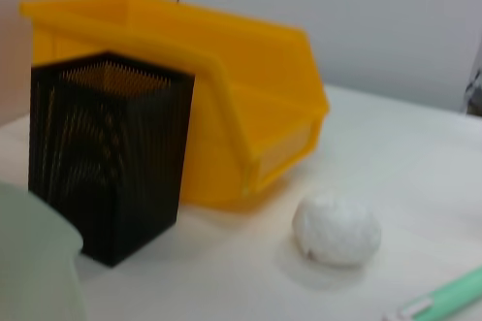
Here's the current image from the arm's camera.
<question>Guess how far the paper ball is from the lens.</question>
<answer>I'd say 362 mm.</answer>
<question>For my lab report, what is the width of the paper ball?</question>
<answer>About 54 mm across.</answer>
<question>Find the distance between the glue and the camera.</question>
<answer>It's roughly 334 mm from the lens.</answer>
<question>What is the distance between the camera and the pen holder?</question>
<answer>The pen holder sits about 328 mm away.</answer>
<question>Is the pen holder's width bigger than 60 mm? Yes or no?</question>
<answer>Yes</answer>
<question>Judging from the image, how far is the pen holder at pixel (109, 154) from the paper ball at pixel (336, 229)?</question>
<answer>147 mm or so.</answer>
